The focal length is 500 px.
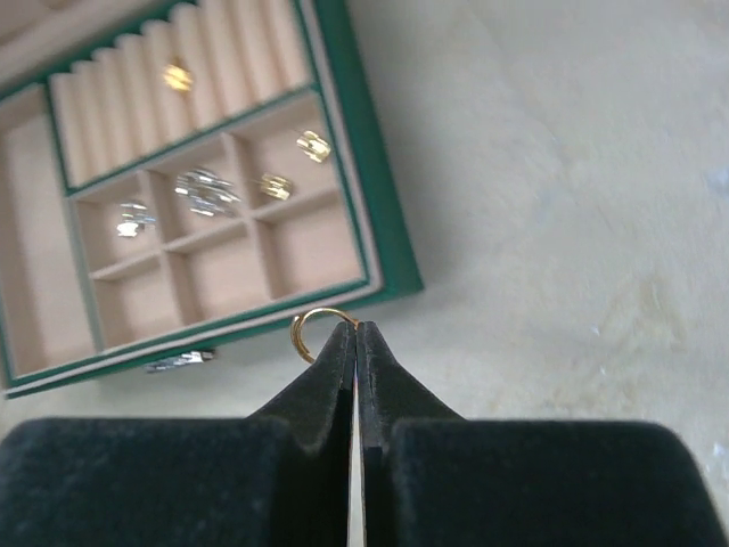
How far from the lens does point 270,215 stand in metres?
0.223

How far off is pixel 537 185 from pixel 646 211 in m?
0.048

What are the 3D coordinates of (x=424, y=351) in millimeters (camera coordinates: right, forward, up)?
(30, 251, -40)

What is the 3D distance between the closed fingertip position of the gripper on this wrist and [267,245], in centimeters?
9.2

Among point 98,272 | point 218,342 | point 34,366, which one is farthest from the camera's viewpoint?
point 34,366

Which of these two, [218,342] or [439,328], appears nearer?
[218,342]

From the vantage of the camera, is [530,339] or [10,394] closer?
[530,339]

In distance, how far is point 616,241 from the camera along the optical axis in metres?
0.224

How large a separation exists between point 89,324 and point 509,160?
0.236 meters

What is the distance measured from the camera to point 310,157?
8.89 inches

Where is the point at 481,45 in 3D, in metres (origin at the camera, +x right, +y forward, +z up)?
(0.057, 0.244, 0.112)

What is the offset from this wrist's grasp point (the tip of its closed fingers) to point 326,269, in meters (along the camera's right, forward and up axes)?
(-0.014, 0.071, 0.019)

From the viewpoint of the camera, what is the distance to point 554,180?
0.233 meters

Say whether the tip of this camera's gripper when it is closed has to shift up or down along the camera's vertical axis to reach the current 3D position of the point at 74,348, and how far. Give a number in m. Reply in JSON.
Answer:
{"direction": "down", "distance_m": 0.023}

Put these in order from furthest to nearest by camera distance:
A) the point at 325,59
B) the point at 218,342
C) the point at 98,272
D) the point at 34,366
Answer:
the point at 34,366, the point at 98,272, the point at 218,342, the point at 325,59

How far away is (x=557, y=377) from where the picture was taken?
231 mm

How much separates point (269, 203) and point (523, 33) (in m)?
0.146

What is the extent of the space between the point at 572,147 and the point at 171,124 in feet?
0.618

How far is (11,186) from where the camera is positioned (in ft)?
0.939

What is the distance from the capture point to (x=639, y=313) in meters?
0.221

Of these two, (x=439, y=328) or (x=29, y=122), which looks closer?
(x=439, y=328)

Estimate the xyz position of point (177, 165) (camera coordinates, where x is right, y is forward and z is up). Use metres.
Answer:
(-0.091, 0.239, 0.052)

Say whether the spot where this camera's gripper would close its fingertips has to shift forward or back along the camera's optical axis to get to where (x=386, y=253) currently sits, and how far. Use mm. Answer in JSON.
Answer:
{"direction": "forward", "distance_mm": 51}

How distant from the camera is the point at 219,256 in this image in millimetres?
241

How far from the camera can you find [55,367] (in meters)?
0.253

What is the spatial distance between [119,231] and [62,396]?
5.81 inches

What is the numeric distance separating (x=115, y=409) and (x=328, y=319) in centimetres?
16.1
